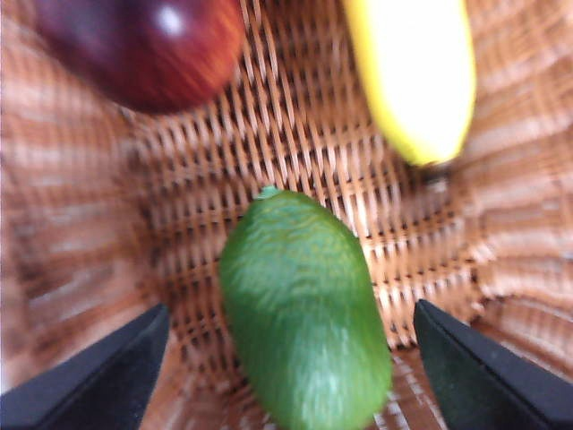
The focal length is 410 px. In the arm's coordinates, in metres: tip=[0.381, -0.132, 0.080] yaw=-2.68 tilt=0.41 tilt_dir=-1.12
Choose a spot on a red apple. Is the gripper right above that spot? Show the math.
Red apple: at (158, 55)
Spot straight below the gripper: (296, 313)
Offset right in the picture ≈ -0.040 m
Offset up in the picture ≈ 0.075 m
Picture right, in the arm's axes = (cos(yaw), sin(yaw)) = (cos(-2.68), sin(-2.68)) = (-0.895, -0.445)
Picture up, in the arm's axes = (-sin(yaw), cos(yaw)) = (0.445, -0.895)
Move = offset right × picture right + offset up × picture up = -0.040 × (-0.895, -0.445) + 0.075 × (0.445, -0.895) = (0.069, -0.049) m
Goal = tip + move = (0.381, -0.132) + (0.069, -0.049) = (0.450, -0.181) m
Distance to move = √(0.069² + (-0.049)²) = 0.085 m
Lined up (within 0.02 m)? 0.085 ≥ 0.02, so no
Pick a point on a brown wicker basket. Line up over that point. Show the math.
Brown wicker basket: at (124, 201)
Spot straight below the gripper: (296, 313)
Offset right in the picture ≈ -0.066 m
Offset up in the picture ≈ 0.037 m
Picture right, in the arm's axes = (cos(yaw), sin(yaw)) = (cos(-2.68), sin(-2.68)) = (-0.895, -0.445)
Picture up, in the arm's axes = (-sin(yaw), cos(yaw)) = (0.445, -0.895)
Move = offset right × picture right + offset up × picture up = -0.066 × (-0.895, -0.445) + 0.037 × (0.445, -0.895) = (0.076, -0.004) m
Goal = tip + move = (0.381, -0.132) + (0.076, -0.004) = (0.457, -0.136) m
Distance to move = √(0.076² + (-0.004)²) = 0.076 m
Lined up to begin with (within 0.02 m)? 0.076 ≥ 0.02, so no
